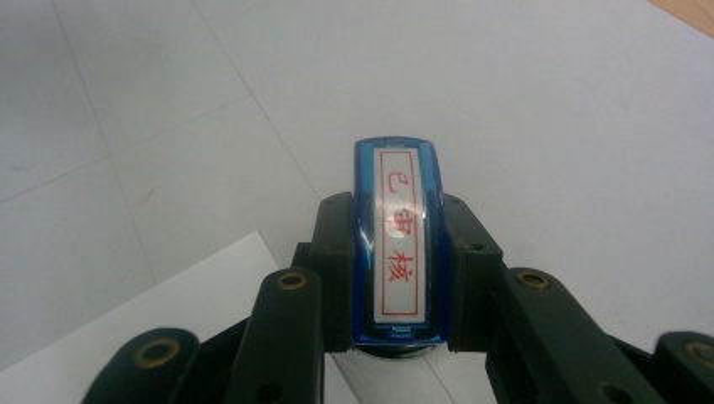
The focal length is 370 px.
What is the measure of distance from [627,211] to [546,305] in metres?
0.174

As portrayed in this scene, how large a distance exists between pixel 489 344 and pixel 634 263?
0.501 feet

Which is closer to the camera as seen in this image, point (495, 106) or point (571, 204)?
point (571, 204)

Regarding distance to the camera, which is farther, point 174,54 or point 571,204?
point 174,54

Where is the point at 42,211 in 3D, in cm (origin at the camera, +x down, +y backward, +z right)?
(0.5, -19.8, -17.1)

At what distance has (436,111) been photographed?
229mm

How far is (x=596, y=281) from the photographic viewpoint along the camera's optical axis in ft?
0.580

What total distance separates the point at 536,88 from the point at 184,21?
256 mm

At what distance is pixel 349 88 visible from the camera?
0.239 metres

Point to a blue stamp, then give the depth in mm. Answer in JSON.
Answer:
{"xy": [399, 244], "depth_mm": 87}

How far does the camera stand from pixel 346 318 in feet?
0.252

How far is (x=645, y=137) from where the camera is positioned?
0.219 metres

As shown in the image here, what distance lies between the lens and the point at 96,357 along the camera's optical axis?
16.2cm

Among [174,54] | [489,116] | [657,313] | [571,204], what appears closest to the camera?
[657,313]

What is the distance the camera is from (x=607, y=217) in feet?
0.634

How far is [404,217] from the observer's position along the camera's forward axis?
0.292 ft

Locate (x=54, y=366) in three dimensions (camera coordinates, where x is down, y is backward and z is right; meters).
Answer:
(0.073, -0.161, -0.133)

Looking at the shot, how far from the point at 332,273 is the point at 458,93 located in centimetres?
19.5
